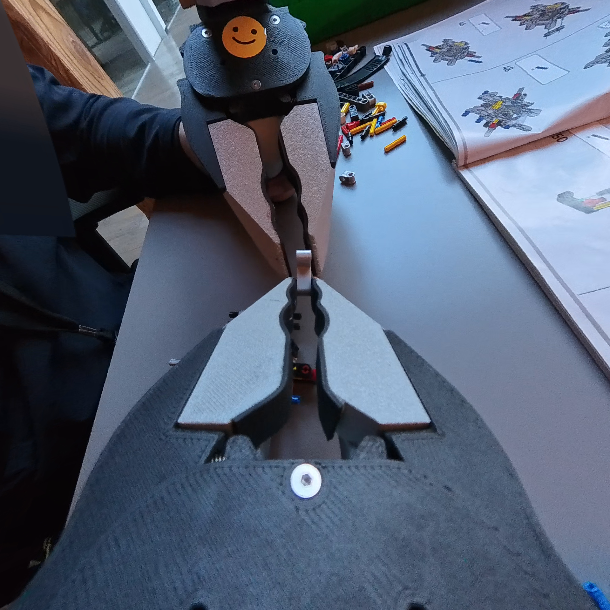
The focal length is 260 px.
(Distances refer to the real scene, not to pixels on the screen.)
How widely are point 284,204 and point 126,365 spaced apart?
20.8cm

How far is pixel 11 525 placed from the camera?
0.781 ft

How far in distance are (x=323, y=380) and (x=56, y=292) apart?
32.3 centimetres

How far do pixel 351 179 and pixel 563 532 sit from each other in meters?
0.258

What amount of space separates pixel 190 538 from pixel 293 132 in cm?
17.7

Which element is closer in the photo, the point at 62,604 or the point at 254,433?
the point at 62,604

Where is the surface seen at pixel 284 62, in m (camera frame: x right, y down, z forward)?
(-0.012, -0.141, 0.149)

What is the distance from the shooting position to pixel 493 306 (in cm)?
15.9

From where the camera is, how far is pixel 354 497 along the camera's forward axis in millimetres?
47

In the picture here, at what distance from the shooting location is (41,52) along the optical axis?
2.042 ft

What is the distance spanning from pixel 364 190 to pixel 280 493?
0.794 ft

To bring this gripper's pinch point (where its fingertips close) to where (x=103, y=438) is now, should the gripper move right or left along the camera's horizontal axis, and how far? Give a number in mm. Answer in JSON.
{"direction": "left", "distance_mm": 155}

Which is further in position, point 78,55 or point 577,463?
point 78,55

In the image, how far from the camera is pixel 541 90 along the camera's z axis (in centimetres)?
20.7

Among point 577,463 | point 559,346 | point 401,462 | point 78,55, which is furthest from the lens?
point 78,55

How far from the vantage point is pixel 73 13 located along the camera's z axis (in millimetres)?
3411

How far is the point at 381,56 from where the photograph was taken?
324 millimetres

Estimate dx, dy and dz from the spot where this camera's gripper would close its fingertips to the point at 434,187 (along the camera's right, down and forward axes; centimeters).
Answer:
(10.8, -8.3, 6.0)

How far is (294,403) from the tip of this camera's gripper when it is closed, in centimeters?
7.5

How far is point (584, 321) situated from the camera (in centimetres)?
13.7

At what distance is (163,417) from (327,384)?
0.144 ft

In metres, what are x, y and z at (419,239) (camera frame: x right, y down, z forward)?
(0.087, -0.050, 0.195)

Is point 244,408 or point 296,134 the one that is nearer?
point 244,408

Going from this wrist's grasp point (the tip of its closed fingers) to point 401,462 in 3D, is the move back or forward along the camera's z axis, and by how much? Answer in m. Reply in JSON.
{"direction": "back", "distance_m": 0.096}

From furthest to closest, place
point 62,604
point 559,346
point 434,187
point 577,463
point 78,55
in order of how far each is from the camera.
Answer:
point 78,55 → point 434,187 → point 559,346 → point 577,463 → point 62,604

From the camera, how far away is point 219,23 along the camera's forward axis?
14.9 cm

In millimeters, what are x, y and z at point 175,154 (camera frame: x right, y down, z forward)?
(-129, -150, 255)
